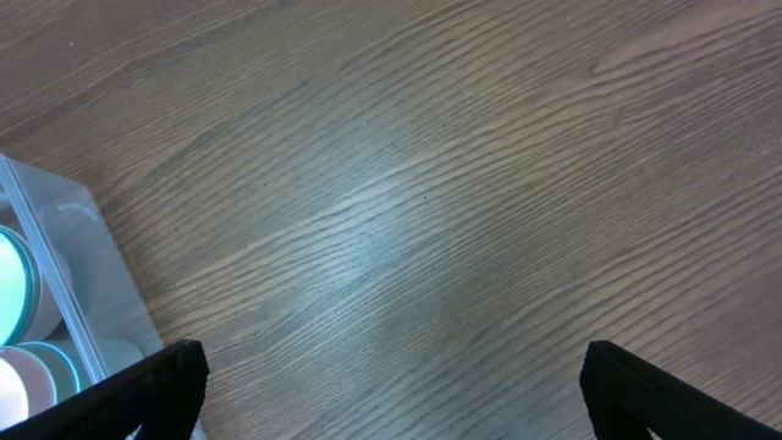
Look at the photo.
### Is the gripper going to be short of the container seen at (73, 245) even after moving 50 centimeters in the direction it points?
No.

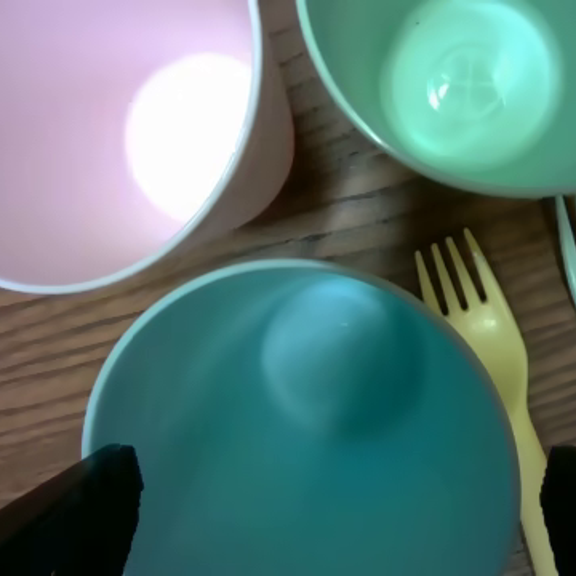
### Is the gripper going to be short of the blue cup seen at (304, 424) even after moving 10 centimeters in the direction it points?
No.

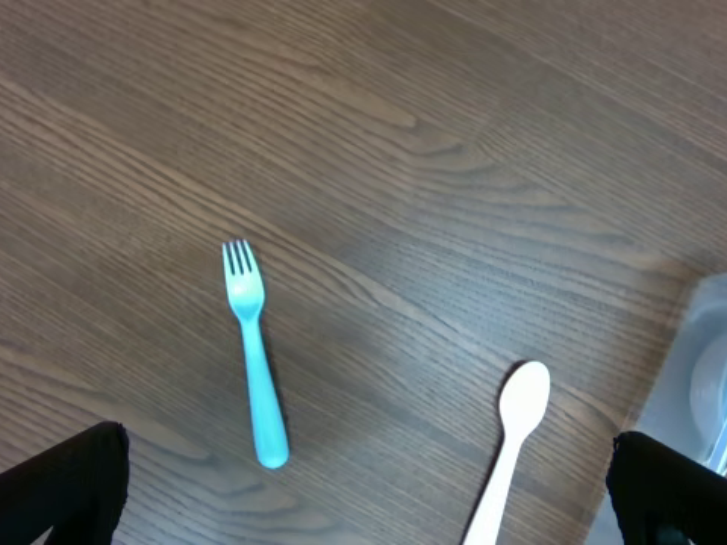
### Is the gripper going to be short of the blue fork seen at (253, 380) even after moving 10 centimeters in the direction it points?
Yes.

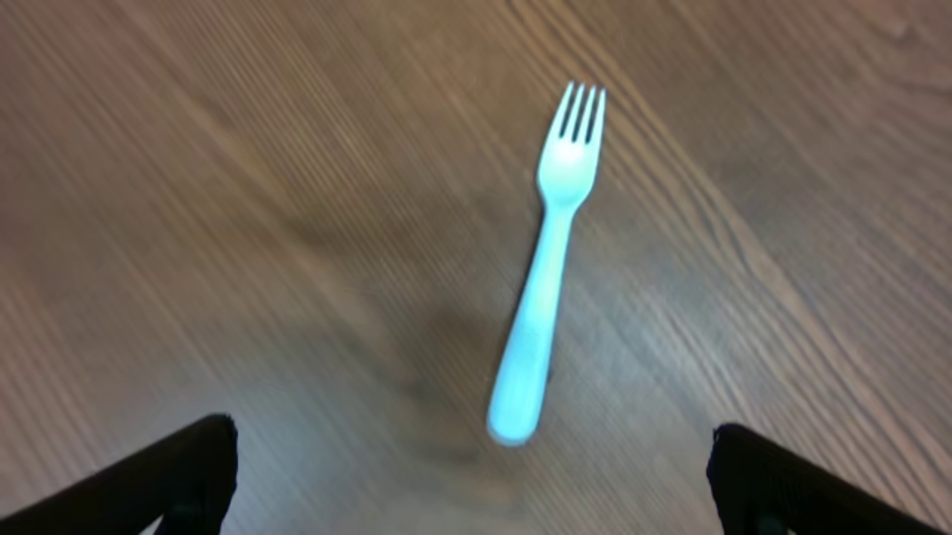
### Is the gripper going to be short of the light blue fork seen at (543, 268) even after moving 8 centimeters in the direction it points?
Yes.

